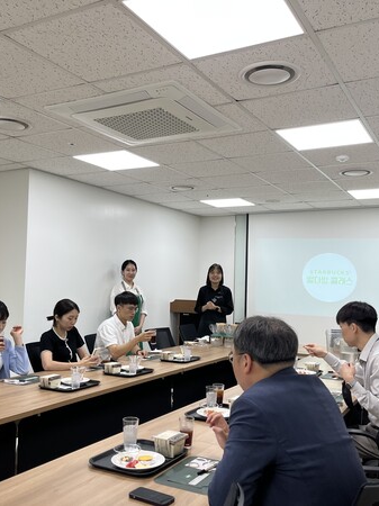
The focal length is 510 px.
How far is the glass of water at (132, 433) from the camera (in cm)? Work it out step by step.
Edges: (130, 416), (130, 450)
Physical span ≈ 14.0 cm
Apparent span = 450 − 416 = 34 px
Depth = focal length × physical span ÷ apparent span = 510 × 14.0 ÷ 34 = 210.0 cm
